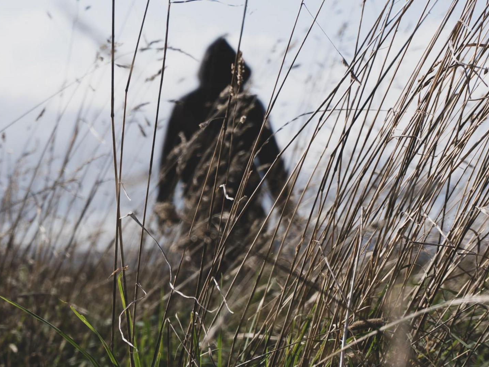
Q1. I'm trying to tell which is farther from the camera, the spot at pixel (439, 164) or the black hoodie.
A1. The black hoodie, by depth.

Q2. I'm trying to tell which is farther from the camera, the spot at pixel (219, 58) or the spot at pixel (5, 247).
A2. The spot at pixel (219, 58), by depth.

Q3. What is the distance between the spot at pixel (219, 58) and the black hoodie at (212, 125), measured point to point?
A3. The distance is about 0.48 metres.

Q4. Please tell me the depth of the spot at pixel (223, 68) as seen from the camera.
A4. It's roughly 4.00 metres from the lens.

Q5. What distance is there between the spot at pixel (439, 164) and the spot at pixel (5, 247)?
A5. It's about 1.88 metres.

